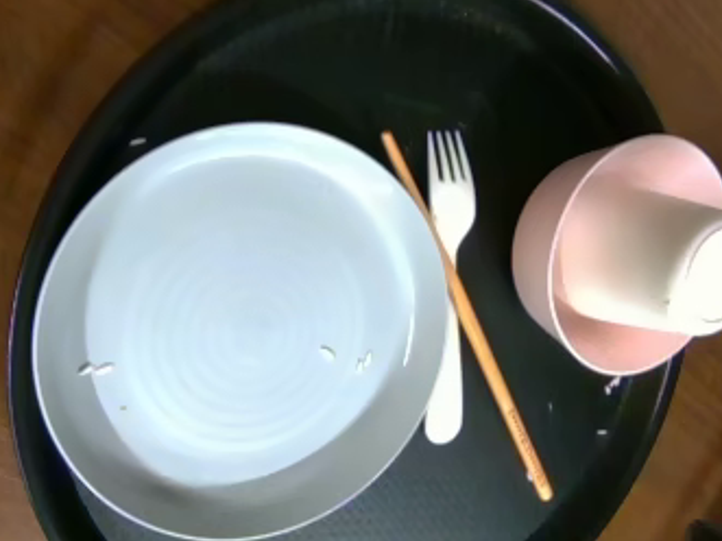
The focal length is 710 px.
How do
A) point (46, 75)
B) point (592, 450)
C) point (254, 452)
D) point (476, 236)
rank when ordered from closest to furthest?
point (46, 75) < point (254, 452) < point (476, 236) < point (592, 450)

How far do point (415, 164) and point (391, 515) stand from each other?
7.35 inches

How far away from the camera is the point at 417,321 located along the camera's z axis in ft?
1.157

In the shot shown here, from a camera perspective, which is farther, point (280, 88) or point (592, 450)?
point (592, 450)

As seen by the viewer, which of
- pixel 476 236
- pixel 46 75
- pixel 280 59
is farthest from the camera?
pixel 476 236

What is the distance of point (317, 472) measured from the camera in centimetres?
34.8

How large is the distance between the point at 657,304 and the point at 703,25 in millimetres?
187

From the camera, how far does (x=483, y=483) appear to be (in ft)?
1.316

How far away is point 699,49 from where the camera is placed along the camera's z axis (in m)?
0.415

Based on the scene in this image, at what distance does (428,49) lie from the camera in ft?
1.106

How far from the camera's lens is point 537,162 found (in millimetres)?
376

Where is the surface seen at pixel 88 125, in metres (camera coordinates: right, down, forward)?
(-0.103, -0.055, 0.267)

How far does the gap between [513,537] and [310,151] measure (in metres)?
0.264

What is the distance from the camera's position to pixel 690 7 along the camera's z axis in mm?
407

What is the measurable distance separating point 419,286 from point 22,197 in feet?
0.594

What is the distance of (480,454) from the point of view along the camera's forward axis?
0.396 m

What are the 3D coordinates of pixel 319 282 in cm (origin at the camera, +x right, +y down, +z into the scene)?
(-2.0, 0.6, 33.3)

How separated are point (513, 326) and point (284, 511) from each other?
157 mm

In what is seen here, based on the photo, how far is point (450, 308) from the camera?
14.07 inches

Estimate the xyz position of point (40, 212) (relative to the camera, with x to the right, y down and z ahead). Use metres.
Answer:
(-0.120, -0.022, 0.262)

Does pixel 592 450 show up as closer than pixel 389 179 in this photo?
No

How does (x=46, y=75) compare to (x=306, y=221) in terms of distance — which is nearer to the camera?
(x=46, y=75)

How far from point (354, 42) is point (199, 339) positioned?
0.149 m
